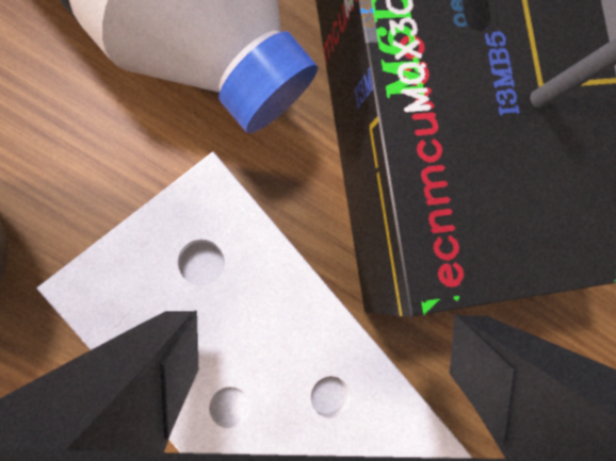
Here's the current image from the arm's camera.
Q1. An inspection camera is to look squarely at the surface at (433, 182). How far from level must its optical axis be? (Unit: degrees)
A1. Approx. 90 degrees.

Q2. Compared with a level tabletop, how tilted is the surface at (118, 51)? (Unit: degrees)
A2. Approx. 87 degrees.

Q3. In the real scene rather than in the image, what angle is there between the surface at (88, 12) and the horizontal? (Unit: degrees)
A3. Approx. 72 degrees.

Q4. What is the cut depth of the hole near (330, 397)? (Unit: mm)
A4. Approx. 7mm.

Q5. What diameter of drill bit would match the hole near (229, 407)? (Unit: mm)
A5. Approx. 13mm.

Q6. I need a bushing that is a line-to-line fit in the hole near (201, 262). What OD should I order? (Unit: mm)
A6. Approx. 16mm.

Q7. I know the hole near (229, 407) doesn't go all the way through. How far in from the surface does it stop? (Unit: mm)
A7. Approx. 4mm.

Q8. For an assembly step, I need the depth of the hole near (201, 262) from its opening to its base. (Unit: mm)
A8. Approx. 8mm.

